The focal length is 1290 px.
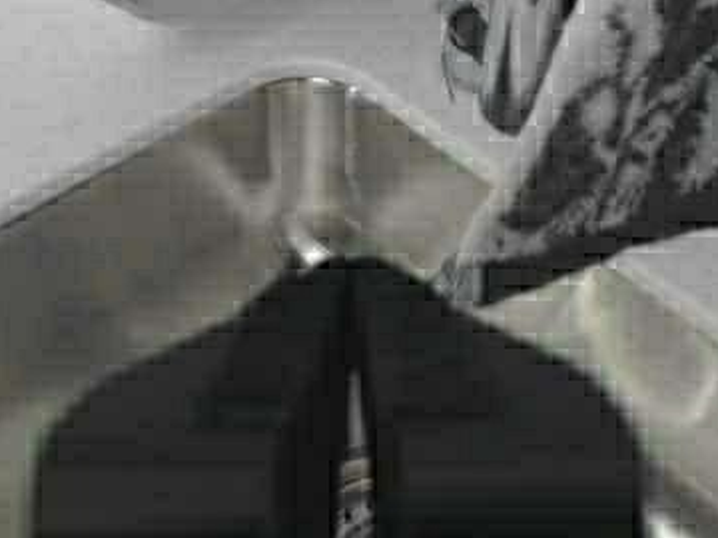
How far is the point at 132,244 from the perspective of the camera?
0.579 meters

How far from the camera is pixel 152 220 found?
579 mm

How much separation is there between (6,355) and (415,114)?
20.7 centimetres

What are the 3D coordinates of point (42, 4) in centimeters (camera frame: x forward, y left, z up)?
(62.0, 15.3, 12.8)

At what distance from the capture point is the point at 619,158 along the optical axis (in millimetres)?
310

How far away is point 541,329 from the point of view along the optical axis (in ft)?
1.703

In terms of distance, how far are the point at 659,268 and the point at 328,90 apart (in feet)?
0.570

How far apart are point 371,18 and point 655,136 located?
1.018 feet

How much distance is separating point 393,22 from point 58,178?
17.6 cm

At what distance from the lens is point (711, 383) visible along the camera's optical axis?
0.469 metres

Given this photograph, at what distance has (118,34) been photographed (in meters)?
0.604

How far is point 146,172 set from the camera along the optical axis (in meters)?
0.565

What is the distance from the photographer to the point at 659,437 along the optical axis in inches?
18.55

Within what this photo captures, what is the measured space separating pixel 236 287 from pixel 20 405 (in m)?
0.119

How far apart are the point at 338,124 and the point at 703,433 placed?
21.9cm

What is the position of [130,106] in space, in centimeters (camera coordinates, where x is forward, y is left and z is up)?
(57.5, 10.2, 7.3)

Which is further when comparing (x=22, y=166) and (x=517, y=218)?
(x=22, y=166)

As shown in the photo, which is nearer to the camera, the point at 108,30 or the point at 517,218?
the point at 517,218

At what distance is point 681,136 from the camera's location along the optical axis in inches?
13.15

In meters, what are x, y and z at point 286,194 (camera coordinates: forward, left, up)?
(0.596, 0.034, 0.035)
